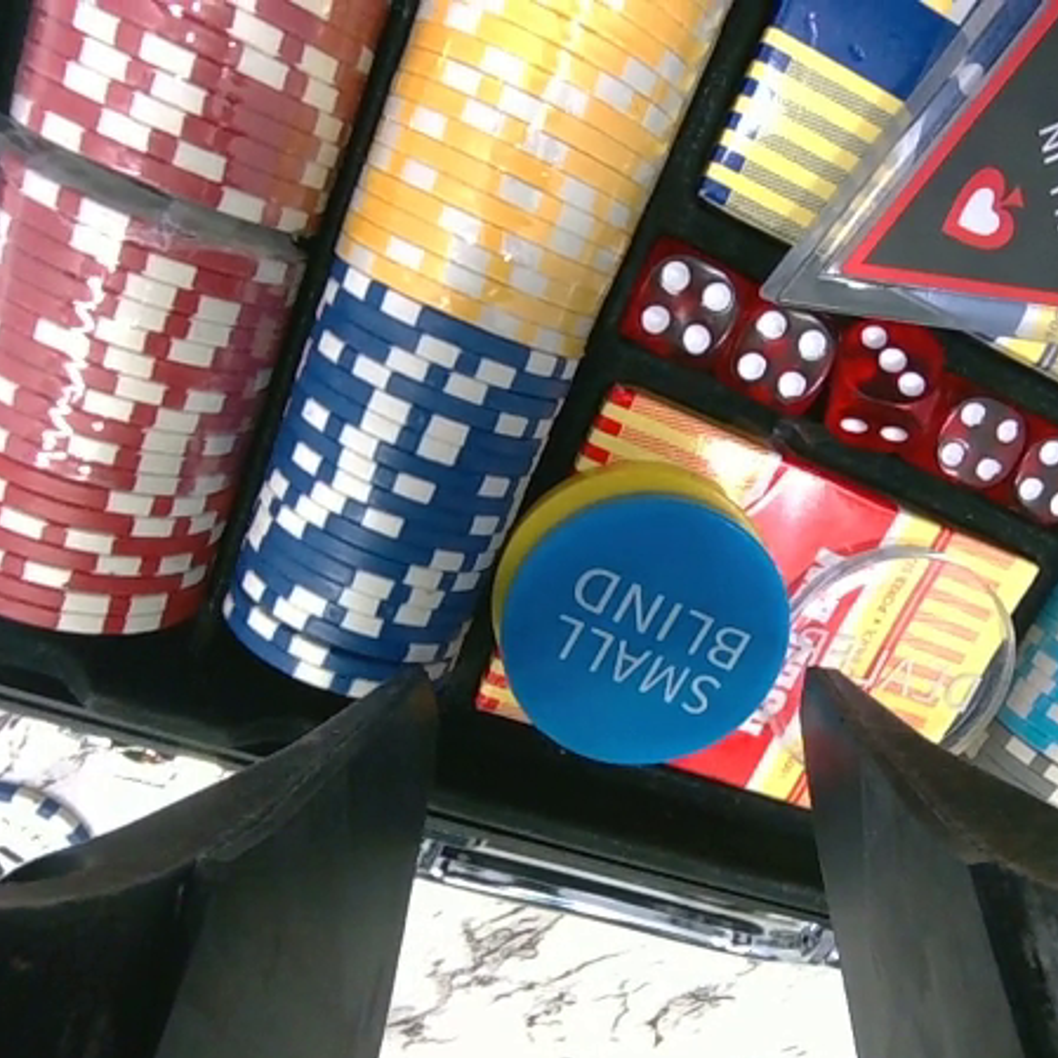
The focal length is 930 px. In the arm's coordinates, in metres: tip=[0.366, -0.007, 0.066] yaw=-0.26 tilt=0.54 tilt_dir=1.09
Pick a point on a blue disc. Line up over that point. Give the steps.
Blue disc: at (646, 618)
Going straight down, the gripper lands at: (612, 663)
Error right in the picture ~ 0.005 m
Error up in the picture ~ 0.008 m
Picture right, in the arm's axes = (cos(yaw), sin(yaw)) = (cos(-0.26), sin(-0.26)) = (0.966, -0.257)
Picture up, in the arm's axes = (-sin(yaw), cos(yaw)) = (0.257, 0.966)
Move = error right * picture right + error up * picture up = 0.005 * (0.966, -0.257) + 0.008 * (0.257, 0.966) = (0.007, 0.006) m
Target = tip + move = (0.366, -0.007) + (0.007, 0.006) = (0.373, -0.001) m
Distance to move = sqrt(0.007**2 + 0.006**2) = 0.009 m
Lined up before moving (within 0.02 m)? 0.009 < 0.02, so yes
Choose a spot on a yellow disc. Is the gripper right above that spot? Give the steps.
Yellow disc: at (505, 312)
Going straight down, the gripper lands at: (612, 663)
Error right in the picture ~ -0.015 m
Error up in the picture ~ 0.059 m
Picture right, in the arm's axes = (cos(yaw), sin(yaw)) = (cos(-0.26), sin(-0.26)) = (0.966, -0.257)
Picture up, in the arm's axes = (-sin(yaw), cos(yaw)) = (0.257, 0.966)
Move = error right * picture right + error up * picture up = -0.015 * (0.966, -0.257) + 0.059 * (0.257, 0.966) = (0.001, 0.061) m
Target = tip + move = (0.366, -0.007) + (0.001, 0.061) = (0.367, 0.054) m
Distance to move = sqrt(0.001**2 + 0.061**2) = 0.061 m
Lined up (within 0.02 m)? 0.061 >= 0.02, so no
